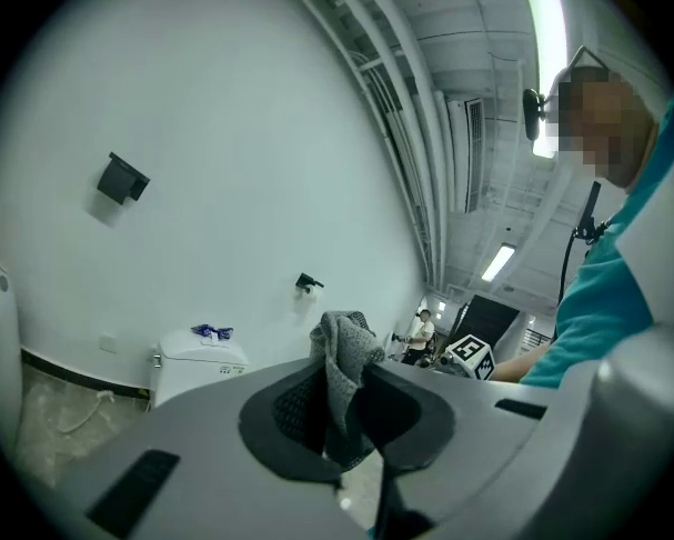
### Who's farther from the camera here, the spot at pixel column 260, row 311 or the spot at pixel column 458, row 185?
the spot at pixel column 458, row 185

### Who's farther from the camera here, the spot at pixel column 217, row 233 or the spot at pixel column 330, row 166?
the spot at pixel column 330, row 166

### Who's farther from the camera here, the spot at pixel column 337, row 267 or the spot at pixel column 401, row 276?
the spot at pixel column 401, row 276

